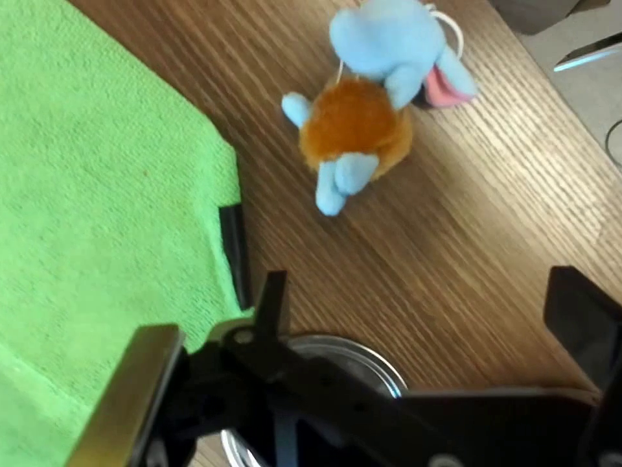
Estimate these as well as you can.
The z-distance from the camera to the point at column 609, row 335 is 12.7 cm.
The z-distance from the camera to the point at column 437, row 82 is 18.9 cm.
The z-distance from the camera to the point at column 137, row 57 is 21.5 cm.
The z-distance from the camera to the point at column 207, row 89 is 21.6 cm.
